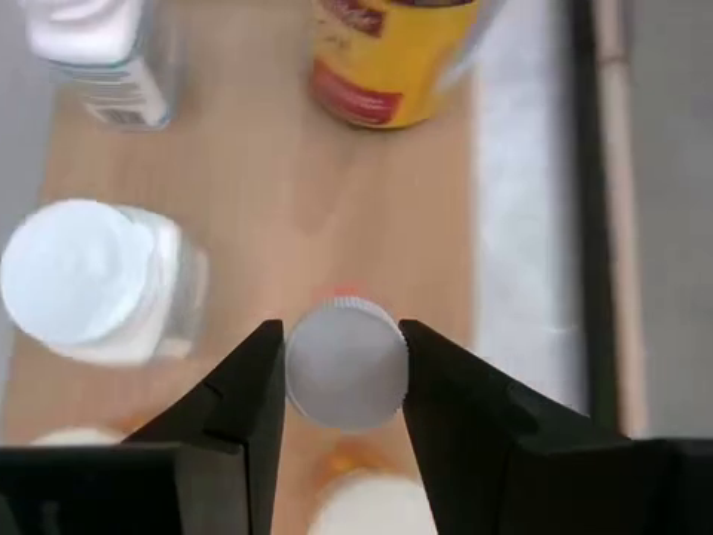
Range to the small white-capped bottle at [345, 361]? Give it in meters.
roughly 0.097 metres
What's the camera depth reading for the spot at pixel [479, 393]? Give it in meters.
roughly 0.073 metres
Depth reading at the spot at pixel [149, 241]? Give it in meters.
roughly 0.126 metres
For the spot at pixel [627, 370] and the spot at pixel [378, 495], how much farther from the camera is the first? Give it in meters.
roughly 0.242 metres
Work out how far the spot at pixel [320, 193] is from the camera's viewpoint. Give it in meters.
roughly 0.223 metres
Between the spot at pixel [67, 167] and the spot at pixel [704, 446], which is at greater depth?
the spot at pixel [67, 167]
Based on this photo, what's the distance between the small white-capped bottle at [345, 361] and the spot at pixel [704, 446]? Give it in meters.
roughly 0.065 metres
